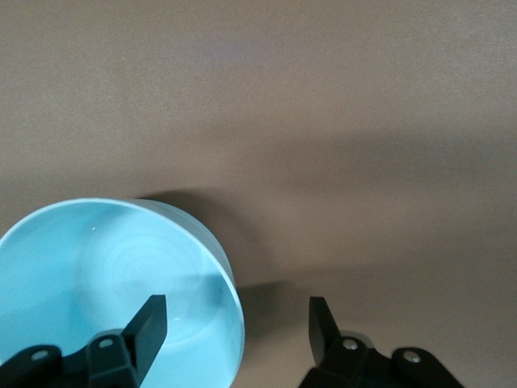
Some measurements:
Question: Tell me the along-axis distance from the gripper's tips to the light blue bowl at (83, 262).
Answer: 0.5 inches.

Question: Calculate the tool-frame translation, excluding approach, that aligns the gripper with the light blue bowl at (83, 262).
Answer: Left by 3.5 inches, then up by 0.8 inches.

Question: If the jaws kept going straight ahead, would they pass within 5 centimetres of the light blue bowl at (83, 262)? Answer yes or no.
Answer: No.

